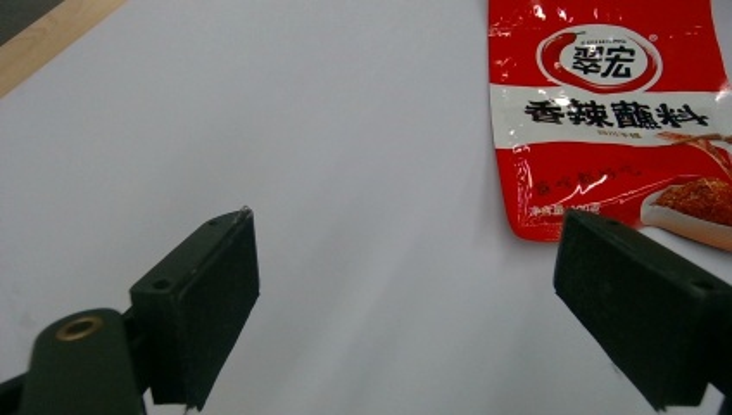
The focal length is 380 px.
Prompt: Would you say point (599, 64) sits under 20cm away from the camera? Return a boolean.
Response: False

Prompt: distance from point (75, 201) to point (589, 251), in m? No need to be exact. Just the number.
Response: 0.29

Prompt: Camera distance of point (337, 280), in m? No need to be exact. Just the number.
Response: 0.22

